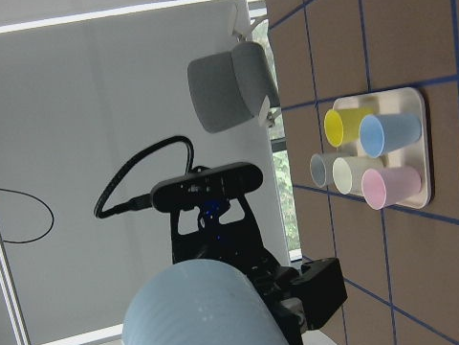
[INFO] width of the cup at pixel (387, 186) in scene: 2.6 in
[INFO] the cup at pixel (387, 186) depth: 31.3 in
